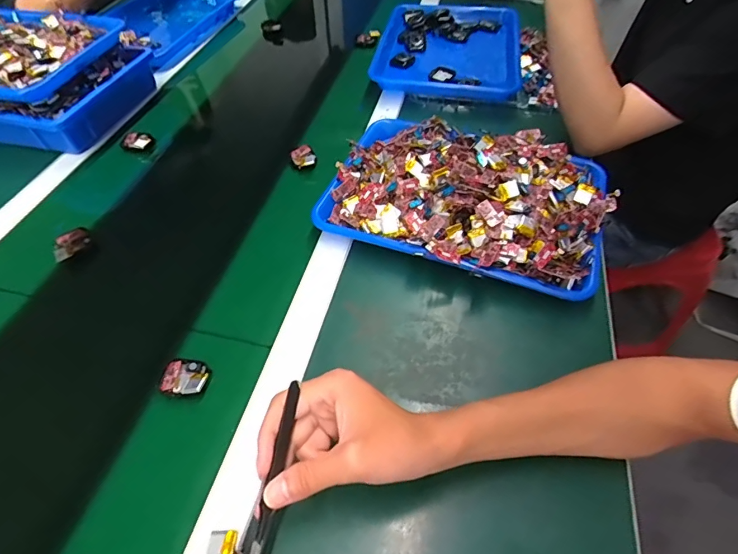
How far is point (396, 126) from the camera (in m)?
0.51
